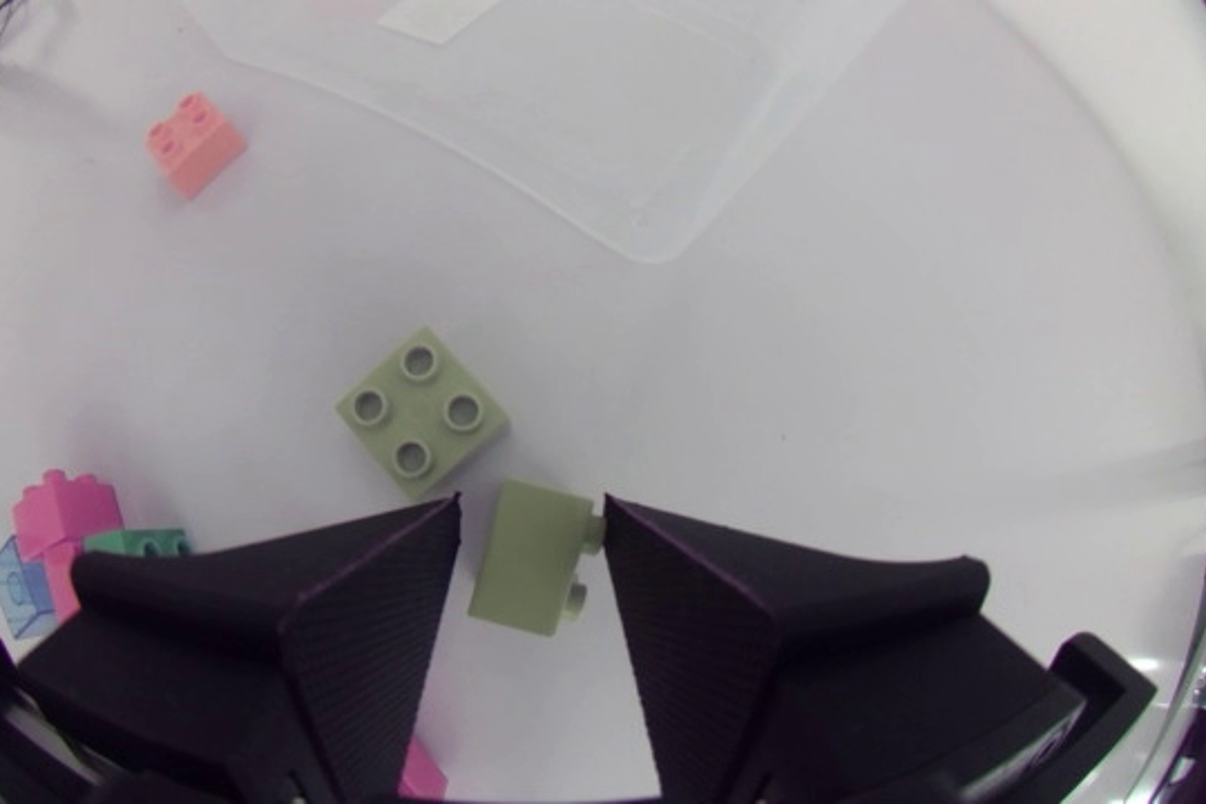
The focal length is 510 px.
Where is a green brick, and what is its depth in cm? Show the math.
Location: (420, 414)
Edges: (373, 458), (468, 373)
Size in pixels = √((468 - 373)² + (458 - 373)²) = 127 px
True size ≈ 3.1 cm
Distance from the camera = focal length · true size / size in pixels = 510 · 3.1 / 127 = 12.4 cm
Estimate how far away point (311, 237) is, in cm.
14.8
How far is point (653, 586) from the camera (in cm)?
9.4
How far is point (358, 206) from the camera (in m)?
0.151
